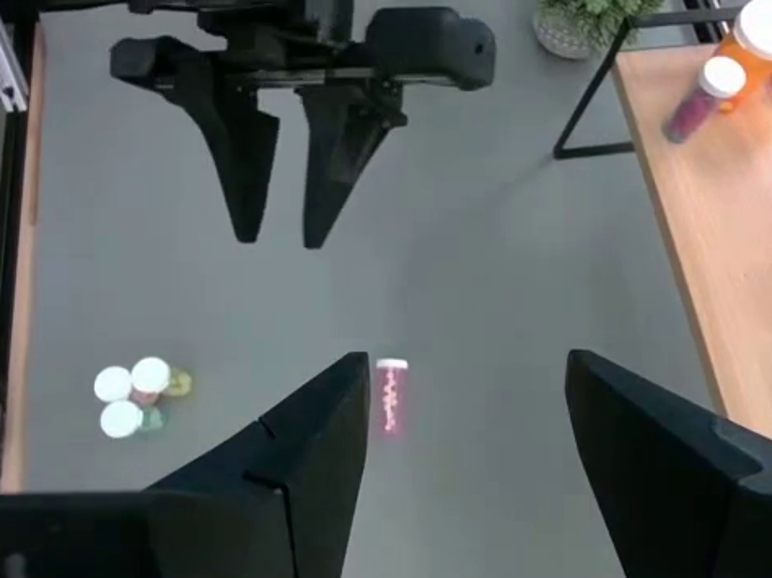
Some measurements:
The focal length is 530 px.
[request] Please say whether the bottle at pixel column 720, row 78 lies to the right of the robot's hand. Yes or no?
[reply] yes
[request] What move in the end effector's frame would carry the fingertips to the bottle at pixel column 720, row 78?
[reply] right by 6.9 in, then up by 2.5 in, then forward by 10.5 in
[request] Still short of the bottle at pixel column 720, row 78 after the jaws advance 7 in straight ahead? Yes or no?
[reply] yes
